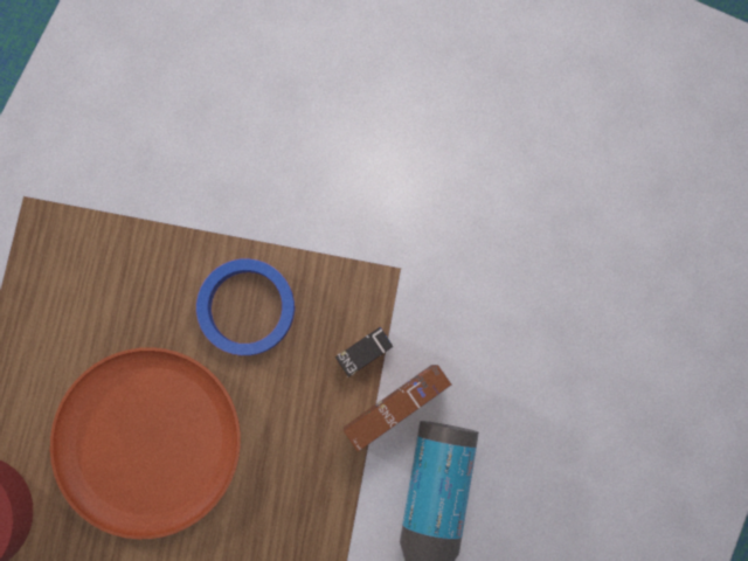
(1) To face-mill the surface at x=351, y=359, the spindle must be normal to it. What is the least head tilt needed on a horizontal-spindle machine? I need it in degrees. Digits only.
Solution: 90
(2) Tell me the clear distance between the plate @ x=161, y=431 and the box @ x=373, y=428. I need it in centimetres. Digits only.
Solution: 10.5
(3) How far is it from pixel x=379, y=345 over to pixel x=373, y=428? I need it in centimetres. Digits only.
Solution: 8.5
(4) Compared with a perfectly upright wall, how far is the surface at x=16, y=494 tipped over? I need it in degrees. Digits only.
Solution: 0
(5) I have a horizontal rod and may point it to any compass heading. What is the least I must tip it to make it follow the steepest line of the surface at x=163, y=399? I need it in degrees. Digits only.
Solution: 0
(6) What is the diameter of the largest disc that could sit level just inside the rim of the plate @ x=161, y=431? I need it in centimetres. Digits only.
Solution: 18.3
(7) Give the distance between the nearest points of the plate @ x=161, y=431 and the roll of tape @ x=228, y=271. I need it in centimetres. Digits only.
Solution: 2.4
